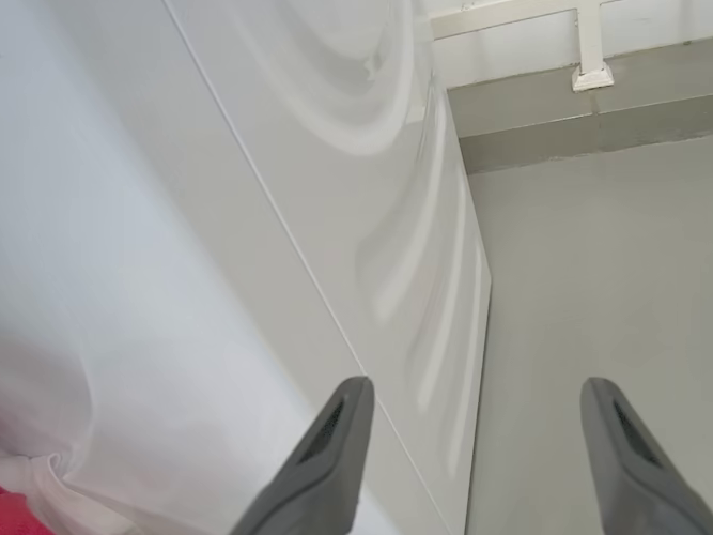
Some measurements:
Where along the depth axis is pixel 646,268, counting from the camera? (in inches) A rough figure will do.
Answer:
25
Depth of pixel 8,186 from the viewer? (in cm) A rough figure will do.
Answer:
20
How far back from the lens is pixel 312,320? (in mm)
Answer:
265
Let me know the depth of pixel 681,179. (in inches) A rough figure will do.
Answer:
30
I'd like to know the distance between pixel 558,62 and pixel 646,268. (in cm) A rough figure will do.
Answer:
51
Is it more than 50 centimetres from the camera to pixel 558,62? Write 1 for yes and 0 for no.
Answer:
1
